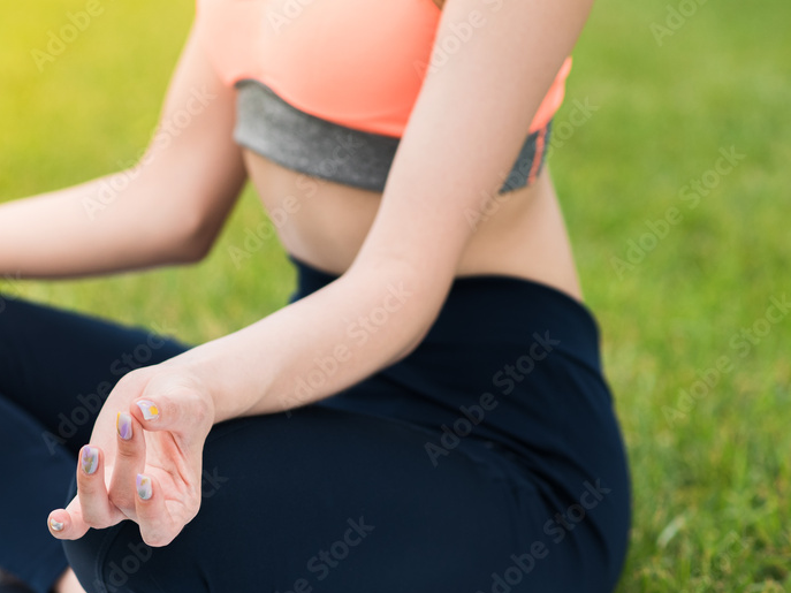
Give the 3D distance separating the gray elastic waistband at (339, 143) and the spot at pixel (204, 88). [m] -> 0.22
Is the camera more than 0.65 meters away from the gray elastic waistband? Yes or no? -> Yes
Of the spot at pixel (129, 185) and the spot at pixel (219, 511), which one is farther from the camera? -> spot at pixel (129, 185)
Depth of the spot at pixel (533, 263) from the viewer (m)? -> 1.36
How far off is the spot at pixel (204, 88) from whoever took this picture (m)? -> 1.49
